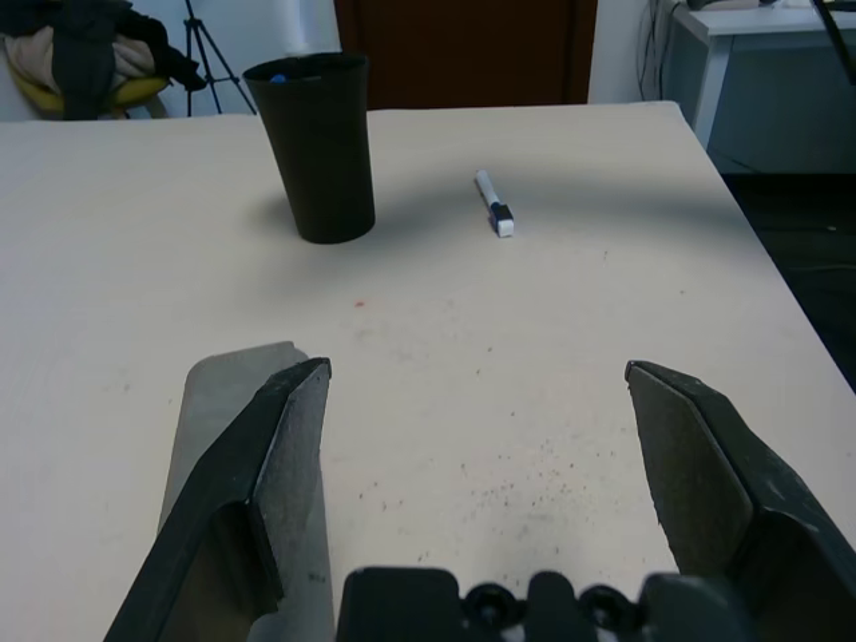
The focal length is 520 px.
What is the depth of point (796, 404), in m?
0.23
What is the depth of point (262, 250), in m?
0.39
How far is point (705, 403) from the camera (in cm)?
9.3
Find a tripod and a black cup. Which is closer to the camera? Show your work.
Tripod: pixel (194, 27), depth ≈ 186.2 cm
Black cup: pixel (310, 96), depth ≈ 31.2 cm
Comparison: 31.2 < 186.2
Closer: black cup
